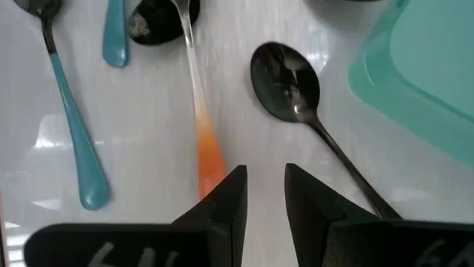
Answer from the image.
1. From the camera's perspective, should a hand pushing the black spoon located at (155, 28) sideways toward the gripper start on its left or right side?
left
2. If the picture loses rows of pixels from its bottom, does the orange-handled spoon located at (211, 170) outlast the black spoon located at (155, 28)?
no
